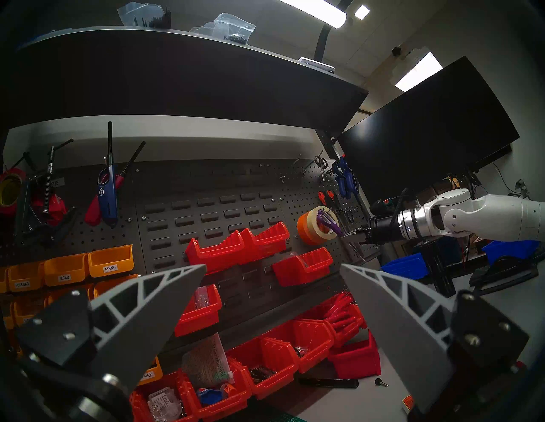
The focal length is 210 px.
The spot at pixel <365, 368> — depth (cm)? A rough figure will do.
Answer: 41cm
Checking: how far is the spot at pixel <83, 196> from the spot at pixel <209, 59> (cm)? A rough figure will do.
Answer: 51cm
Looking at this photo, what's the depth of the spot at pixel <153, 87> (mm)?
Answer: 555mm
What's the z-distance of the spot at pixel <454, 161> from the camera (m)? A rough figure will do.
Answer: 0.62m
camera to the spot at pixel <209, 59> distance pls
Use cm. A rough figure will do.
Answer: 54cm
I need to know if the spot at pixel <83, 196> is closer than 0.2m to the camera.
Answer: no
